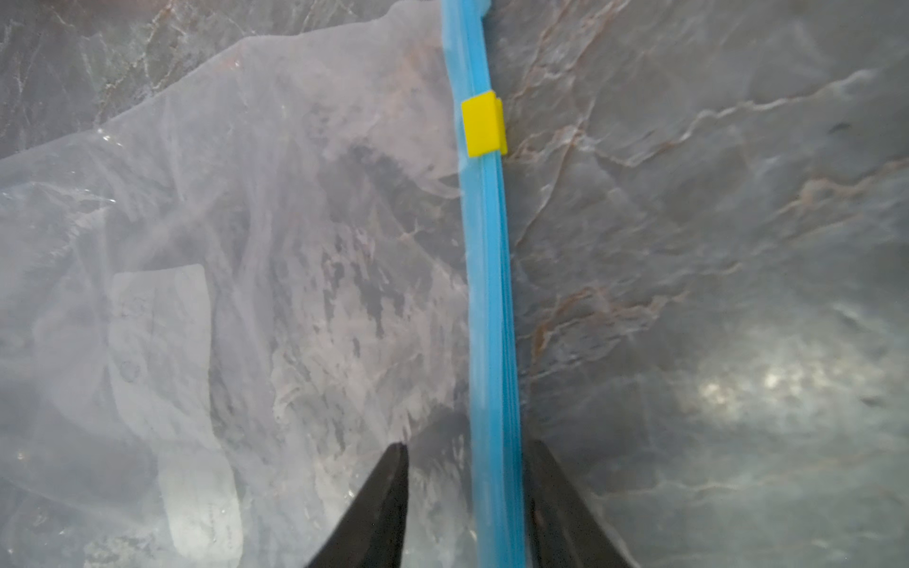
Operator: Estimate the yellow slider at (x=483, y=124)'s real width, not how big it looks in the image.
Robot: 1.1 cm
Operator: The yellow slider at (x=483, y=124) is how far from the camera?
Robot: 8.6 cm
Operator: Depth estimate for the blue zipper strip at (x=487, y=294), please.
Robot: 9.2 cm
